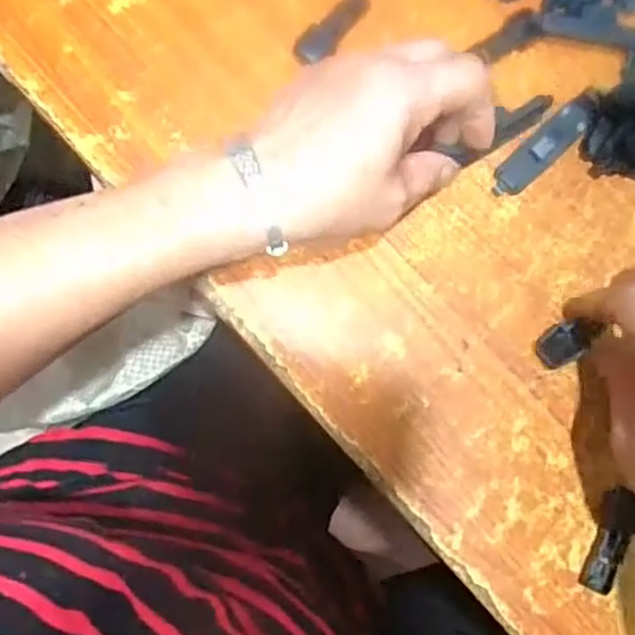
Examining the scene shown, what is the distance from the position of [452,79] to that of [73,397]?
293mm

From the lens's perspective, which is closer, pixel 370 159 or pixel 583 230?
pixel 370 159

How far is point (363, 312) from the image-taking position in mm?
368

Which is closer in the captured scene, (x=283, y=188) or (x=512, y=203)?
(x=283, y=188)

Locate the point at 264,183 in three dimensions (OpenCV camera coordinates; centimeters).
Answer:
(-2.2, -5.5, 29.4)

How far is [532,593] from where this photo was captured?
1.159 ft

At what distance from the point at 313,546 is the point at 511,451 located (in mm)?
167

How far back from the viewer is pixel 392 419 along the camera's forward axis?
0.359m

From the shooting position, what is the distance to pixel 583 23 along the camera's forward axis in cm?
39.7

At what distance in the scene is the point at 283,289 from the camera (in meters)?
0.366

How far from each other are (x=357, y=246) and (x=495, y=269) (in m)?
0.073

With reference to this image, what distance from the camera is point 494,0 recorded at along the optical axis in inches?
15.77

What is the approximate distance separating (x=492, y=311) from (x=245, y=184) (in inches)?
5.99

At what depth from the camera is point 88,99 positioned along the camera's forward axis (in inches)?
14.59

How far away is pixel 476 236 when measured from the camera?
1.243 ft

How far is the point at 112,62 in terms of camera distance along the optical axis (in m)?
0.376

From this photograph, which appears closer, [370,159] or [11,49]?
[370,159]

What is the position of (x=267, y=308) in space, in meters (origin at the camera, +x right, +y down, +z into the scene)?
(-0.025, -0.004, 0.364)

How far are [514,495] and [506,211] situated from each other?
0.479 ft

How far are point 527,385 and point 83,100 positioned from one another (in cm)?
27.2

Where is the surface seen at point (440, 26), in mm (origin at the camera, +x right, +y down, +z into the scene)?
(68, -161, 397)
